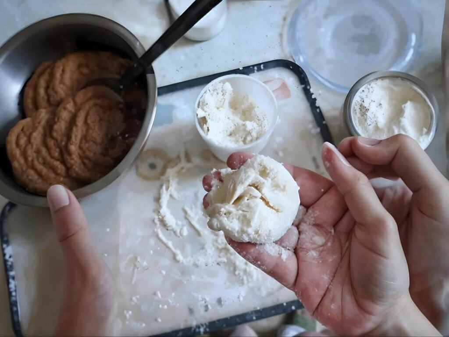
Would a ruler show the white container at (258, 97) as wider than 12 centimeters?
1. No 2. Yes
1. No
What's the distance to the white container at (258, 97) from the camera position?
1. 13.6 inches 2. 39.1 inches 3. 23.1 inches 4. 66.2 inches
3. 23.1 inches
